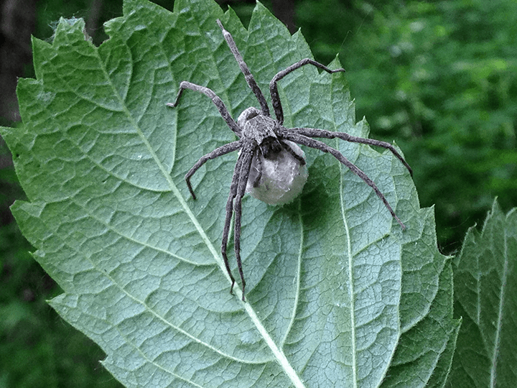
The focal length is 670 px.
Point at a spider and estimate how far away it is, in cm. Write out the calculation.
Position in the image: (268, 146)
Endpoints: (218, 19), (244, 299)
Span in the image = sqrt((244 - 218)**2 + (299 - 19)**2) = 281 px
Actual span ~ 5.0 cm
Depth = focal length * actual span / span in the image = 670 * 5.0 / 281 = 11.9 cm
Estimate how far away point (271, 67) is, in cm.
11.1
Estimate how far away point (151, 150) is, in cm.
10.9
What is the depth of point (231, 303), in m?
0.106
